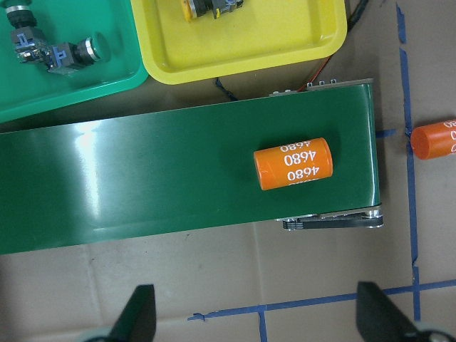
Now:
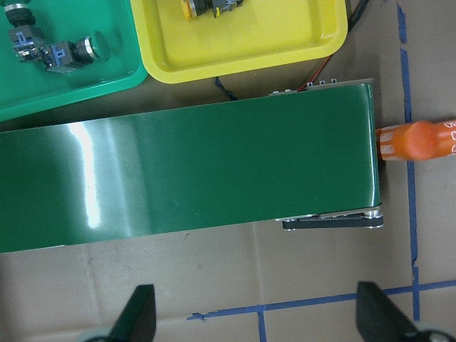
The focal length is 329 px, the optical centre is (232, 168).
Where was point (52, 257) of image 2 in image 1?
[53, 258]
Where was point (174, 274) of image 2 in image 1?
[175, 274]
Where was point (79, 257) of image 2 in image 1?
[80, 258]
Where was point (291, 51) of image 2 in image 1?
[291, 52]
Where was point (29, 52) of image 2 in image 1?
[30, 53]
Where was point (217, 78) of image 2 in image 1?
[218, 79]
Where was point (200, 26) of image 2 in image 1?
[201, 27]
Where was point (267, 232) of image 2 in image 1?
[268, 232]
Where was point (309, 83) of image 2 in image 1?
[309, 84]
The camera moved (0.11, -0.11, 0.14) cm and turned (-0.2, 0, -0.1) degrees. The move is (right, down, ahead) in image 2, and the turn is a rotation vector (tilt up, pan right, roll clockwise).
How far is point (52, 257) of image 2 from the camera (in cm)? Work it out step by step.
In image 1: (53, 258)
Lens distortion: small
With the camera's turn undone = (53, 258) rotated by (0.2, 0, 0.1) degrees = (53, 256)
Disparity in x = 53 − 52 = 1 px, too small to triangulate
Depth ≈ 48.6 cm
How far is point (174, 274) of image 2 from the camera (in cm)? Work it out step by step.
In image 1: (175, 274)
Lens distortion: small
With the camera's turn undone = (175, 274) rotated by (0.2, 0, 0.1) degrees = (175, 273)
Disparity in x = 175 − 174 = 1 px, too small to triangulate
Depth ≈ 49.3 cm
